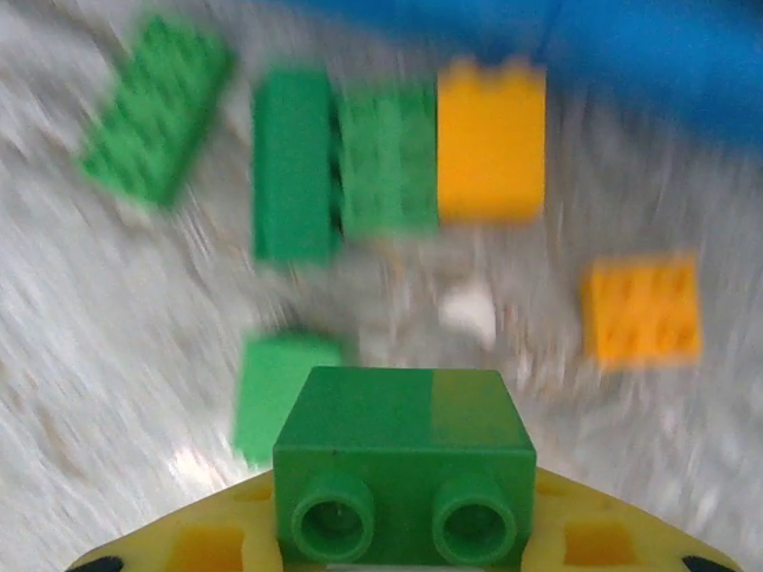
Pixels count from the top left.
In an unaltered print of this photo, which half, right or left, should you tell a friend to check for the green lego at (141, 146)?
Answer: left
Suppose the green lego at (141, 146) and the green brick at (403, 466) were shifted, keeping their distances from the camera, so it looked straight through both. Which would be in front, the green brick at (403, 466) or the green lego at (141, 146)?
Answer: the green brick
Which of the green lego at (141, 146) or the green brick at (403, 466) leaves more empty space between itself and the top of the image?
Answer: the green brick
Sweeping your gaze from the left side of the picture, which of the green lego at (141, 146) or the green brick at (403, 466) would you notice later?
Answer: the green brick
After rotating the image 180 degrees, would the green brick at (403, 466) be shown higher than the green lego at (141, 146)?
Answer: yes
